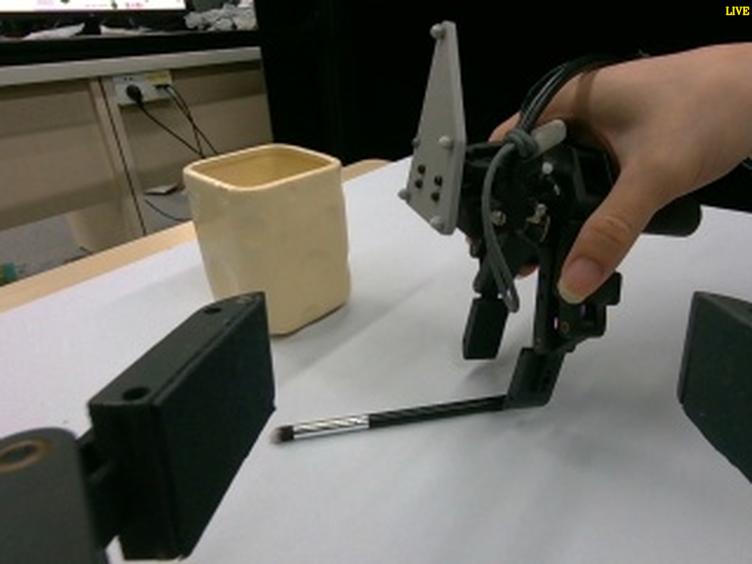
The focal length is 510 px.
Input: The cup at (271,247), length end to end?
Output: Probably 5.5 inches.
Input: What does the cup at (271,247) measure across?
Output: Approximately 3.9 inches.
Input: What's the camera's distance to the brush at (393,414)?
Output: Its depth is about 11.2 inches.
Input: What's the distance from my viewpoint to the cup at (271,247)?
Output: Roughly 12.4 inches from the viewpoint.
